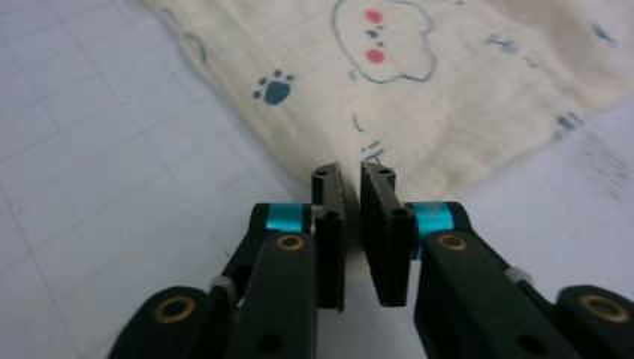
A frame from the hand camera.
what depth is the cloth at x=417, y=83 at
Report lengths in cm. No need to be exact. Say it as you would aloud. Fourteen centimetres
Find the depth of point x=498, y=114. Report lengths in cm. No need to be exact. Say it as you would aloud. Fourteen centimetres
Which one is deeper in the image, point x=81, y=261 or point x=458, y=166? Point x=458, y=166
